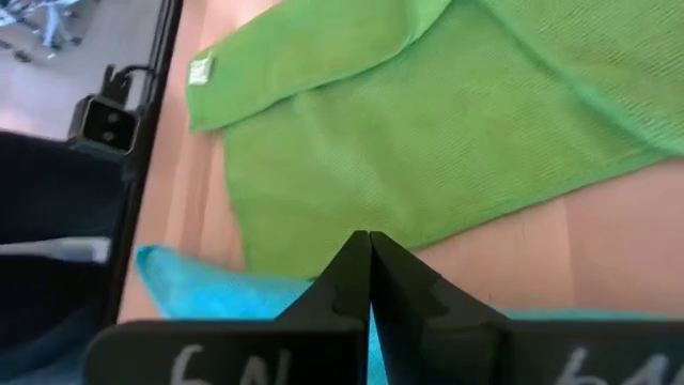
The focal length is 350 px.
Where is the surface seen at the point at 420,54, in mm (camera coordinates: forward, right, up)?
(201, 45, 79)

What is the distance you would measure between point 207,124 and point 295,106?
0.276ft

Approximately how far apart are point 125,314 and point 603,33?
37.4 centimetres

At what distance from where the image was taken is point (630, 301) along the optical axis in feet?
0.425

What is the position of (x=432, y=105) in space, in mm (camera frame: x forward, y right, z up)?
(189, 49, 47)

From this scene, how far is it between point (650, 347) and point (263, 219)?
21.4 centimetres

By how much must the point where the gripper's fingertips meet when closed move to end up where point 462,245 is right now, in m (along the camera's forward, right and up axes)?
(0.057, 0.047, -0.007)

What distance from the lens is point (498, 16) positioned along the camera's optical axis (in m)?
0.181

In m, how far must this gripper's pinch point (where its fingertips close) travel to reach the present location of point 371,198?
0.085

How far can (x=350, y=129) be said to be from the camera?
212 mm

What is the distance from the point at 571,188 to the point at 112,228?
36.2 cm

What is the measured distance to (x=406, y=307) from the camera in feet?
0.224

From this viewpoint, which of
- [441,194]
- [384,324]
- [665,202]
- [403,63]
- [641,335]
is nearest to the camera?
[641,335]

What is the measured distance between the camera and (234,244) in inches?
9.63

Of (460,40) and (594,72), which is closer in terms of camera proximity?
(594,72)

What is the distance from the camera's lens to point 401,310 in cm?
7.2

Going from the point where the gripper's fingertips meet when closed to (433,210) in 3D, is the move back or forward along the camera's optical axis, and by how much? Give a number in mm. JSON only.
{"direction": "forward", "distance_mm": 66}

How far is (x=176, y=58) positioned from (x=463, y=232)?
326mm

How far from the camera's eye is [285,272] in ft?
0.701

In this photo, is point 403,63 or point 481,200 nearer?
point 481,200

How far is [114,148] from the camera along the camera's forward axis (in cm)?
31.1

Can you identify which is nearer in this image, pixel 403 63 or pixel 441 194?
pixel 441 194

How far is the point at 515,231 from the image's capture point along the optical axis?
0.510 ft

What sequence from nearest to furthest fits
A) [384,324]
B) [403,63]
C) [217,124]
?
[384,324], [403,63], [217,124]

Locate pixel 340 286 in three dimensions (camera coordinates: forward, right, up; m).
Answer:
(0.069, 0.000, -0.019)

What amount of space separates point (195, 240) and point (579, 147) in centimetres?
25.3

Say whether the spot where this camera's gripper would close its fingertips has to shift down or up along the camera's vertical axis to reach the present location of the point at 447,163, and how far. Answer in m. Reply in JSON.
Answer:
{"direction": "up", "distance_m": 0.033}
